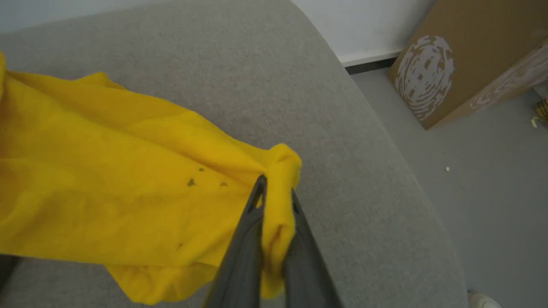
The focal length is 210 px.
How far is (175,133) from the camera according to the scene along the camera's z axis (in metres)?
0.162

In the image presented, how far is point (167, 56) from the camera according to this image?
24.0 cm

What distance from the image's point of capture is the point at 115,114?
0.176 m

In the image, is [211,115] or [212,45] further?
[212,45]

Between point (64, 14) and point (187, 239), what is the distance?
0.449 m

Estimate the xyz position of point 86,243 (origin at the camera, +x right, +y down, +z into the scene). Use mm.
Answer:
(-124, 61, 137)

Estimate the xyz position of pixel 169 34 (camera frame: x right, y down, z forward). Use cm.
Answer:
(-12.9, -14.9, 26.3)

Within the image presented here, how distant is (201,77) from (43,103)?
132 mm

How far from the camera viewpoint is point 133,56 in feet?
0.777

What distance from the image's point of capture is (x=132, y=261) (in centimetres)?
13.6

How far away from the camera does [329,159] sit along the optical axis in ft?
0.646

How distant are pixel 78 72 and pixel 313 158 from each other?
261 mm

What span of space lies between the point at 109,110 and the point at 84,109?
0.065ft

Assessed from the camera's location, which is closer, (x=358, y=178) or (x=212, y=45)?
(x=358, y=178)

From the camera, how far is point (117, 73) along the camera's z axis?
0.722 ft

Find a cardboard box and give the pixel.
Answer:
(466,56)

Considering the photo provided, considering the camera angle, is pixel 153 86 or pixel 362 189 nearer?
pixel 362 189

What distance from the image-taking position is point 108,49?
0.790ft
